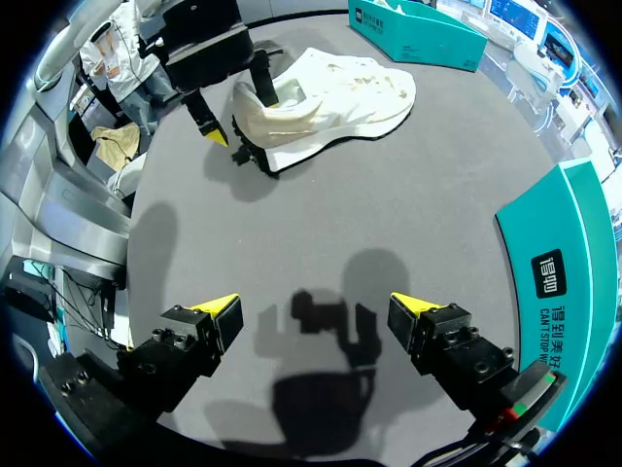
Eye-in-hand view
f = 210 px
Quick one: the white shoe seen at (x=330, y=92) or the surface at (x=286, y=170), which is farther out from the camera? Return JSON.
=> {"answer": "surface at (x=286, y=170)"}
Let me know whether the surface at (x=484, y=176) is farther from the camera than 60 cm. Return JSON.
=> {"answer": false}
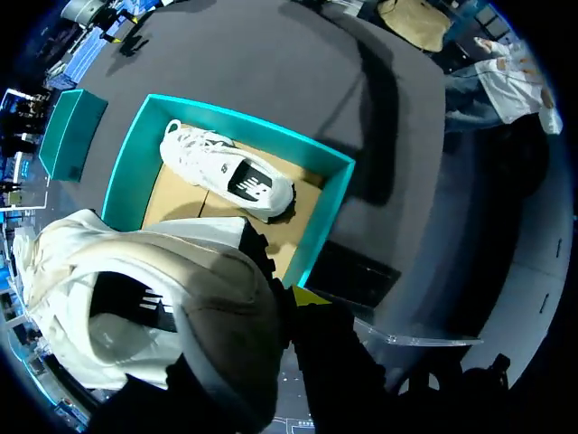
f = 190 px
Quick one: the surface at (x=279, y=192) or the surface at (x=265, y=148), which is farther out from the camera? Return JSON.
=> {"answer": "surface at (x=265, y=148)"}
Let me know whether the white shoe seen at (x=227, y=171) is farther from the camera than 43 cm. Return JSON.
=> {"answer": false}
